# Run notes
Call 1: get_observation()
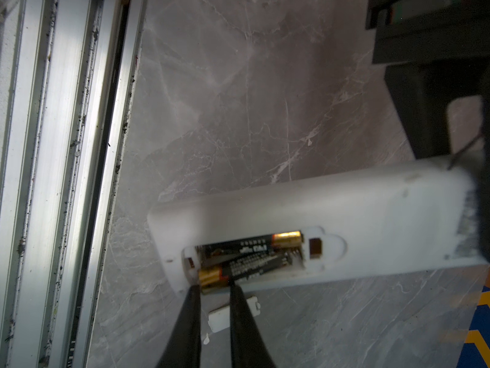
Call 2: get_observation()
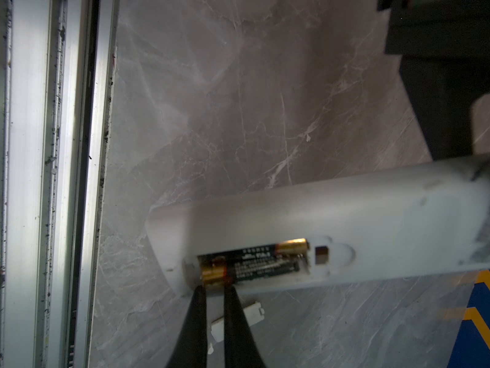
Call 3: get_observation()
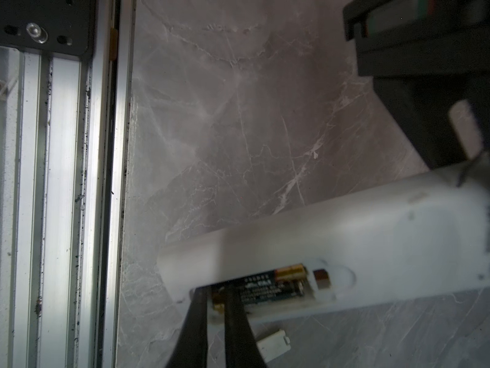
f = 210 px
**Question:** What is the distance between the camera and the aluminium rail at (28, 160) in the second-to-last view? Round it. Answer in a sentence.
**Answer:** From where the picture was taken, the aluminium rail at (28, 160) in the second-to-last view is about 13 centimeters away.

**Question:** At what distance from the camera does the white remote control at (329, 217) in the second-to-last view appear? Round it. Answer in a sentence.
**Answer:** The distance between the camera and the white remote control at (329, 217) in the second-to-last view comes out to 8 centimeters.

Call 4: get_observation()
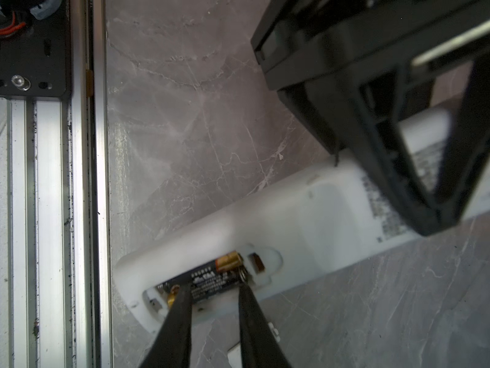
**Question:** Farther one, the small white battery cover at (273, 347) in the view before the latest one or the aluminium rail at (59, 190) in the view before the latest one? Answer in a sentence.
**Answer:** From the camera's viewpoint, the farther of the small white battery cover at (273, 347) in the view before the latest one and the aluminium rail at (59, 190) in the view before the latest one is the small white battery cover.

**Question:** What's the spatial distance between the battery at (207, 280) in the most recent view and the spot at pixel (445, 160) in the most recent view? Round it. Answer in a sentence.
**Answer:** The vector from the battery at (207, 280) in the most recent view to the spot at pixel (445, 160) in the most recent view has a length of 11 centimeters.

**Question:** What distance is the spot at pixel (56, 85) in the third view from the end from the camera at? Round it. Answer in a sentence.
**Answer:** The spot at pixel (56, 85) in the third view from the end has a depth from the camera of 13 centimeters.

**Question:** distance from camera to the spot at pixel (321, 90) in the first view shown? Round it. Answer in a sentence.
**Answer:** The camera depth at the spot at pixel (321, 90) in the first view shown is 25 centimeters.

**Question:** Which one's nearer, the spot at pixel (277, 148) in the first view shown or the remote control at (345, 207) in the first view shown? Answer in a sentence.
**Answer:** Comparing the spot at pixel (277, 148) in the first view shown with the remote control at (345, 207) in the first view shown, the nearer to the camera is the remote control at (345, 207) in the first view shown.

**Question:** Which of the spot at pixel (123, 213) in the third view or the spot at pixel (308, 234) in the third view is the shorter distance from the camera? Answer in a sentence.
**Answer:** Weighing the spot at pixel (123, 213) in the third view against the spot at pixel (308, 234) in the third view for camera distance, the nearer is the spot at pixel (308, 234) in the third view.

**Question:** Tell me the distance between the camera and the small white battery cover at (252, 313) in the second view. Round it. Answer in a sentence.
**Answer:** The camera is separated from the small white battery cover at (252, 313) in the second view by 24 centimeters.

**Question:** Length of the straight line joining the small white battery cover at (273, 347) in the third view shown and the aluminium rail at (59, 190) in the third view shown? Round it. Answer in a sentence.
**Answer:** The small white battery cover at (273, 347) in the third view shown and the aluminium rail at (59, 190) in the third view shown are 26 centimeters apart.

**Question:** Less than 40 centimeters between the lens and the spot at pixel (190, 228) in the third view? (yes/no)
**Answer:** yes

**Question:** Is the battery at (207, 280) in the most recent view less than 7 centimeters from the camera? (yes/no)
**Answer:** no

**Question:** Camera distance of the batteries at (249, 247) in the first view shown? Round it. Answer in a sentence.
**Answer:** The estimated depth of the batteries at (249, 247) in the first view shown from the camera is 9 centimeters.

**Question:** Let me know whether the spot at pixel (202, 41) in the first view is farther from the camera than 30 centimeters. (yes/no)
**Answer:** no

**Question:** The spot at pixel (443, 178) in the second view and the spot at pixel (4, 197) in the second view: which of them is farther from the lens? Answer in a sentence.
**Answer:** When the spot at pixel (443, 178) in the second view and the spot at pixel (4, 197) in the second view are compared by camera distance, the farther is the spot at pixel (4, 197) in the second view.

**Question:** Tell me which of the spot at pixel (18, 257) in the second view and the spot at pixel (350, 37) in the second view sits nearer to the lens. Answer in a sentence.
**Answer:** Looking at the spot at pixel (18, 257) in the second view and the spot at pixel (350, 37) in the second view, the camera sits closer to the spot at pixel (18, 257) in the second view.

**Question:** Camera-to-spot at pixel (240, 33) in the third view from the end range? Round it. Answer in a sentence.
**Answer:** The distance between the camera and the spot at pixel (240, 33) in the third view from the end comes out to 18 centimeters.

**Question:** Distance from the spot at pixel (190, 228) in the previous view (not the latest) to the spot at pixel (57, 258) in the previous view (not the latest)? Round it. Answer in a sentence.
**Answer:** The straight-line distance between the spot at pixel (57, 258) in the previous view (not the latest) and the spot at pixel (190, 228) in the previous view (not the latest) is 12 centimeters.

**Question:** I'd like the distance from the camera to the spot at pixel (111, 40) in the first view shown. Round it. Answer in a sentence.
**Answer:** Along the camera's viewing axis, the spot at pixel (111, 40) in the first view shown is 16 centimeters out.

